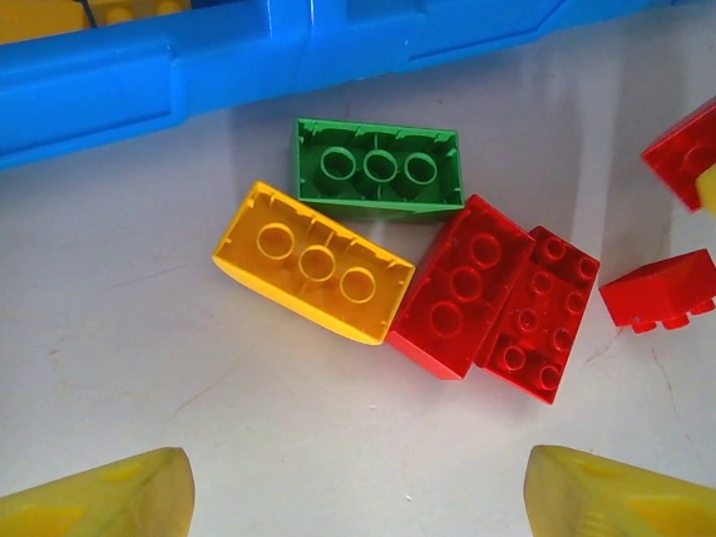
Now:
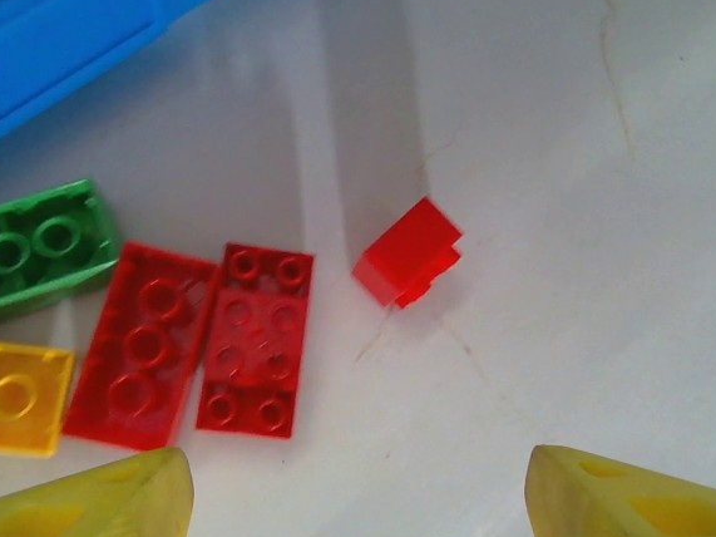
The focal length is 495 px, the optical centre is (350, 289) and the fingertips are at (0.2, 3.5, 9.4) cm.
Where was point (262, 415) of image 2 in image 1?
[541, 376]
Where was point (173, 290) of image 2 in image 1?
[496, 248]
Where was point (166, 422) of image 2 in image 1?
[467, 353]
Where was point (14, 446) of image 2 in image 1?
[352, 326]
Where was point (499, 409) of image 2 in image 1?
[683, 446]
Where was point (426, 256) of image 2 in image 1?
[692, 296]
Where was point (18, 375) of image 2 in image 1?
[365, 269]
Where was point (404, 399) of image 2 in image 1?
[615, 408]
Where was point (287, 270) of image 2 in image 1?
[584, 267]
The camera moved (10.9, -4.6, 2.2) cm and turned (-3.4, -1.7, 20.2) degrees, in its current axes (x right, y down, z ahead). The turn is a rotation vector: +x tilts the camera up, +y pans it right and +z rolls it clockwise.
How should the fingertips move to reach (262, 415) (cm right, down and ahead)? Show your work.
Same point in image 1: (541, 376)
Lens distortion: small
Without the rotation = (541, 376) rotated by (3.4, 1.7, -20.2) degrees = (570, 273)
Parallax in x = 570 - 262 = 308 px
Pixels from centre = 570 - 350 = 220 px
Depth = (focal length * move right - pixels from centre * move ahead) / parallax = (495 * 10.9 - 220 * 2.2) / 308 = (5395.5 - 484) / 308 = 4911.5 / 308 = 15.9 cm
Right of the camera = (x - centre x) * depth / focal length = (262 - 350) * 15.9 / 495 = -2.8 cm
Down from the camera = (y - centre y) * depth / focal length = (415 - 289) * 15.9 / 495 = 4.0 cm
Offset = (right, down, depth) - fingertips = (-2.8, 4.0, 15.9) - (0.2, 3.5, 9.4) = (-3.0, 0.5, 6.5) cm
Would closing now pinch that exact spot? no
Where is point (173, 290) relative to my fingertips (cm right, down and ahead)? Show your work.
Same point in image 1: (496, 248)
Lens distortion: small
Without the rotation = (496, 248) rotated by (3.4, 1.7, -20.2) degrees = (484, 167)
Parallax in x = 484 - 173 = 311 px
Pixels from centre = 484 - 350 = 134 px
Depth = (focal length * move right - pixels from centre * move ahead) / parallax = (495 * 10.9 - 134 * 2.2) / 311 = (5395.5 - 294.8) / 311 = 5100.7 / 311 = 16.4 cm
Right of the camera = (x - centre x) * depth / focal length = (173 - 350) * 16.4 / 495 = -5.9 cm
Down from the camera = (y - centre y) * depth / focal length = (290 - 289) * 16.4 / 495 = 0.0 cm
Offset = (right, down, depth) - fingertips = (-5.9, 0.0, 16.4) - (0.2, 3.5, 9.4) = (-6.1, -3.5, 7.0) cm
Would closing now pinch that exact spot? no
